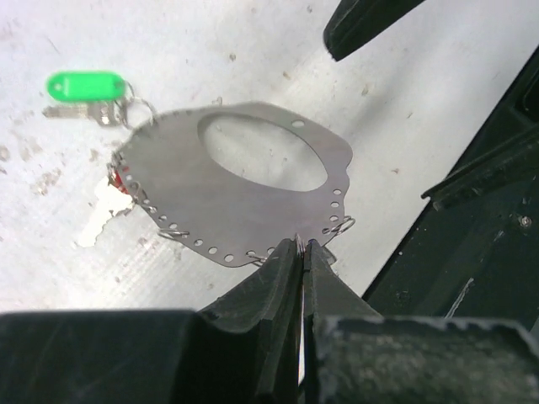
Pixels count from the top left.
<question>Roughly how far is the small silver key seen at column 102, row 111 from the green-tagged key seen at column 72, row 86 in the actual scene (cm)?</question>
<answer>Around 2.5 cm.</answer>
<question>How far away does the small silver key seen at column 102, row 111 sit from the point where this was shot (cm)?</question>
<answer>Around 25.7 cm.</answer>
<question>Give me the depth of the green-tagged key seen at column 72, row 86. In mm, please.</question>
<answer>Around 250 mm.</answer>
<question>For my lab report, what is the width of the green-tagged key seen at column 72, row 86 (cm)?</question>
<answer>Around 2.2 cm.</answer>
